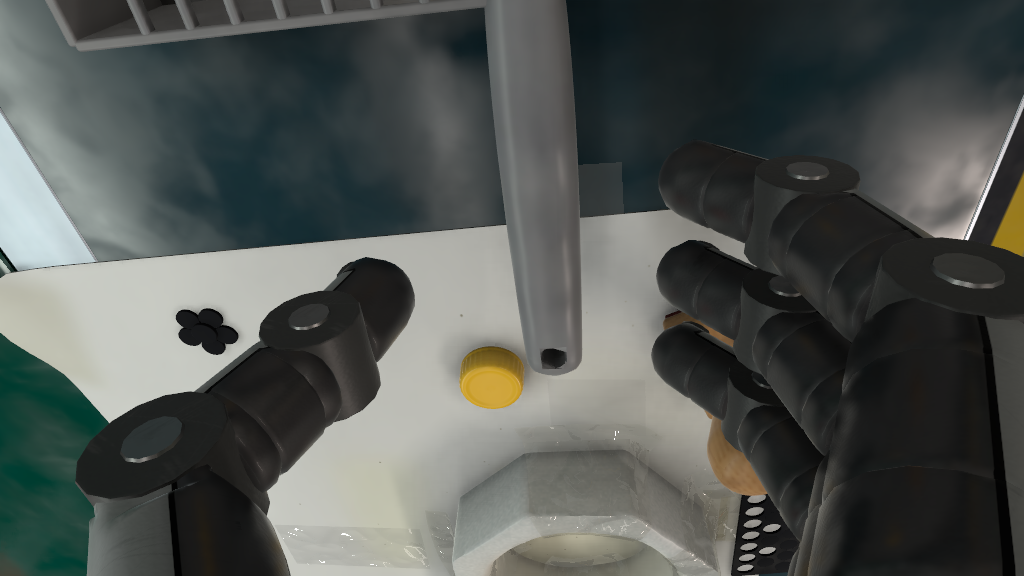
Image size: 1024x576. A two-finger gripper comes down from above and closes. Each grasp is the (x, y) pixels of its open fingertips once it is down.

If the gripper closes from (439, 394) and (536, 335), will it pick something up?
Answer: Yes

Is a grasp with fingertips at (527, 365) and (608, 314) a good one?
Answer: No

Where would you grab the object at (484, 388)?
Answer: [[439, 367], [545, 375]]

